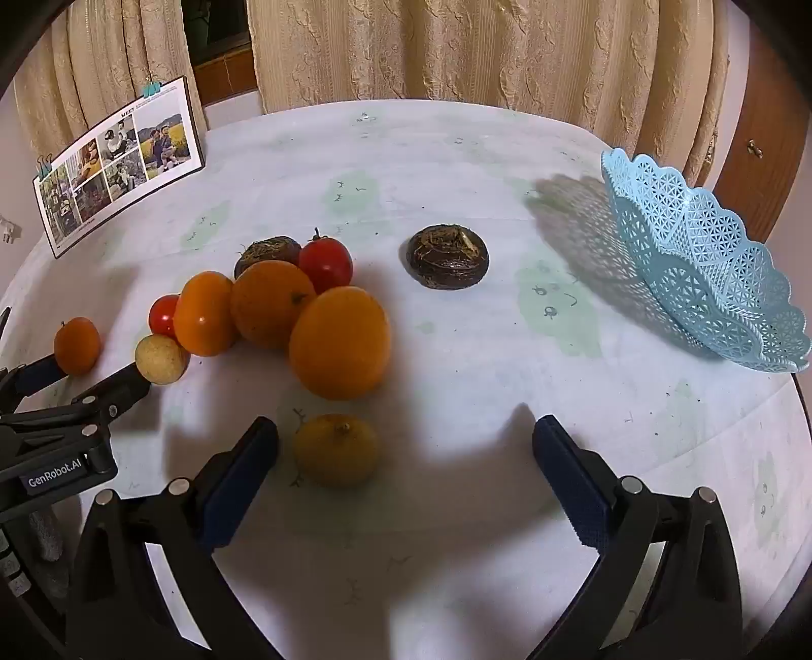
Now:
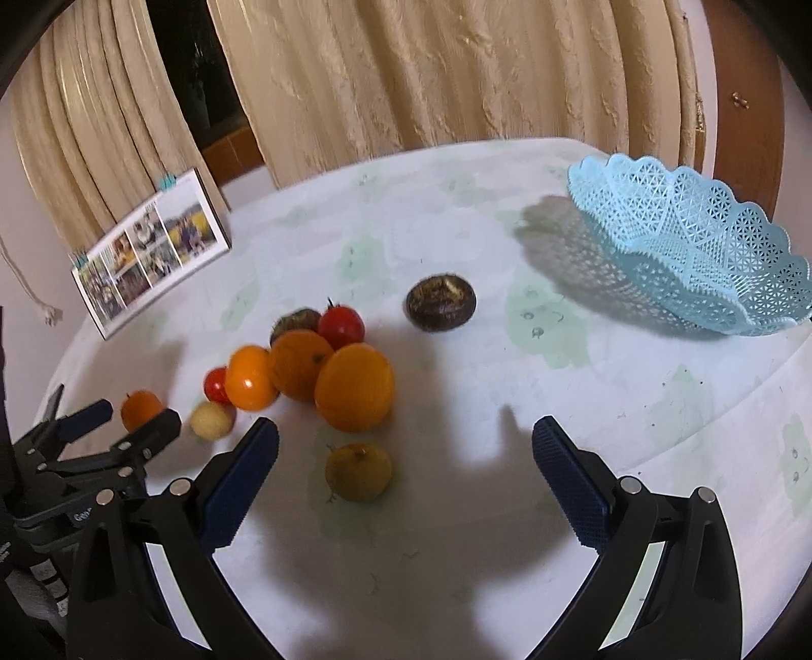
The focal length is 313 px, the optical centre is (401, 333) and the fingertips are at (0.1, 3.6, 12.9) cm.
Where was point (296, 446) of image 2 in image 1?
[256, 406]
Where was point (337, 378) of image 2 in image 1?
[324, 329]
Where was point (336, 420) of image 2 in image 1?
[314, 381]
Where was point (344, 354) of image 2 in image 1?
[335, 298]
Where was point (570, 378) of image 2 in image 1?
[581, 370]
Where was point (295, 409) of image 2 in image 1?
[258, 358]
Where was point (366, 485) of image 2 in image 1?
[347, 469]
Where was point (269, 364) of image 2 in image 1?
[232, 298]
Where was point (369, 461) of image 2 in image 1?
[352, 440]
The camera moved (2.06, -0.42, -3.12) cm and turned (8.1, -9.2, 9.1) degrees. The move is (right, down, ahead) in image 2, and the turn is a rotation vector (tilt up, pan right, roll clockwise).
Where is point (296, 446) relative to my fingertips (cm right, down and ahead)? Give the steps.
Same point in image 1: (256, 406)
Lens distortion: large, but it has little effect on this depth
Corrected for the turn = (256, 406) rotated by (-8.1, 9.2, -9.1) degrees = (324, 467)
Parallax in x = 324 - 296 = 28 px
Pixels from centre = 324 - 401 = -77 px
Depth = (focal length * move right - pixels from centre * move ahead) / parallax = (313 * 2.06 - (-77) * (-3.12)) / 28 = (644.78 - 240.24) / 28 = 404.54 / 28 = 14.4 cm
Right of the camera ≈ -5.3 cm
Down from the camera ≈ 5.7 cm
From the fingertips = (right, down, depth) - fingertips = (-5.3, 5.7, 14.4) - (0.1, 3.6, 12.9) = (-5.4, 2.1, 1.5) cm
Between the fingers? no
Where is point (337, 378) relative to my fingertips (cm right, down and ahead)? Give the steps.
Same point in image 1: (324, 329)
Lens distortion: small
Corrected for the turn = (324, 329) rotated by (-8.1, 9.2, -9.1) degrees = (379, 381)
Parallax in x = 379 - 337 = 42 px
Pixels from centre = 379 - 401 = -22 px
Depth = (focal length * move right - pixels from centre * move ahead) / parallax = (313 * 2.06 - (-22) * (-3.12)) / 42 = (644.78 - 68.64) / 42 = 576.14 / 42 = 13.7 cm
Right of the camera = (x - centre x) * depth / focal length = (337 - 401) * 13.7 / 313 = -2.8 cm
Down from the camera = (y - centre y) * depth / focal length = (378 - 333) * 13.7 / 313 = 2.0 cm
From the fingertips = (right, down, depth) - fingertips = (-2.8, 2.0, 13.7) - (0.1, 3.6, 12.9) = (-2.9, -1.6, 0.8) cm
Between the fingers? maybe
